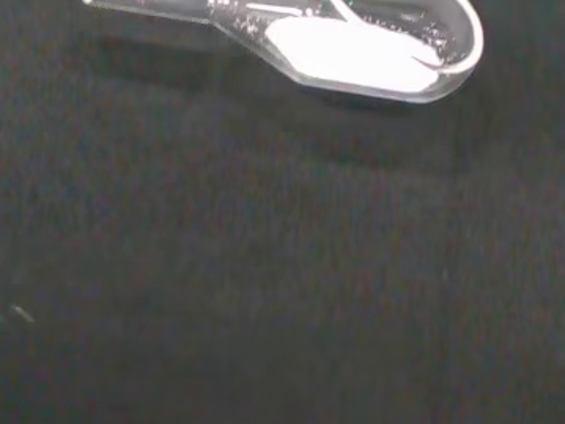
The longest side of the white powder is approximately 0.044 metres.
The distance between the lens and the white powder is 0.262 metres.
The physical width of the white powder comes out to 0.016 metres.
